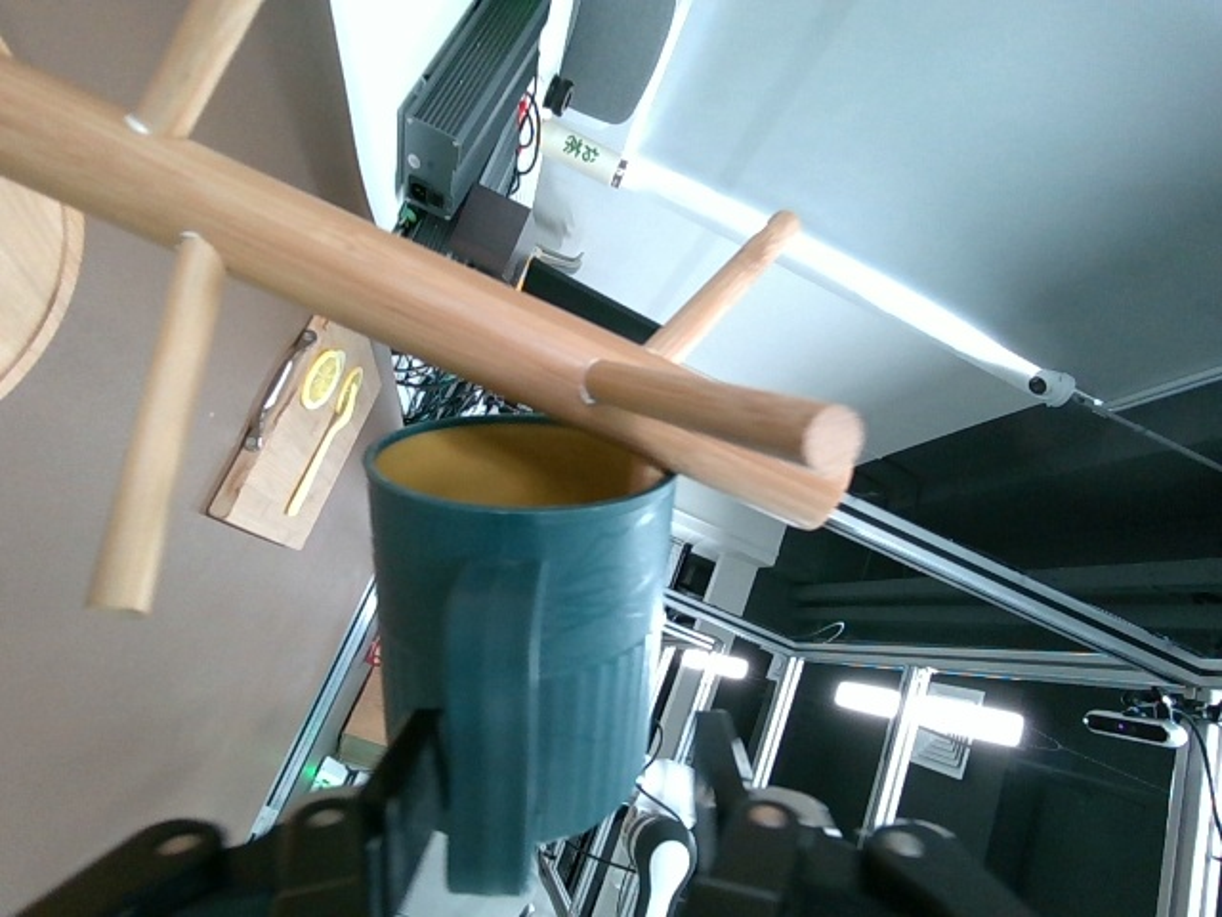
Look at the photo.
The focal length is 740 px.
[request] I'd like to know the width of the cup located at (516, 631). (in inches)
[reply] Roughly 2.6 in.
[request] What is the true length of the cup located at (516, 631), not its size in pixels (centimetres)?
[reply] around 11.1 cm
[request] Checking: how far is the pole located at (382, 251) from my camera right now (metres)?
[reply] Around 0.163 m.
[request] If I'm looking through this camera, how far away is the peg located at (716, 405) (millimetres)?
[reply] The depth is 138 mm.
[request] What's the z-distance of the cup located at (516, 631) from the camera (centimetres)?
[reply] Depth: 15.0 cm.
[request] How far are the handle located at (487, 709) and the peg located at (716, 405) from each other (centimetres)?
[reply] Roughly 7.6 cm.
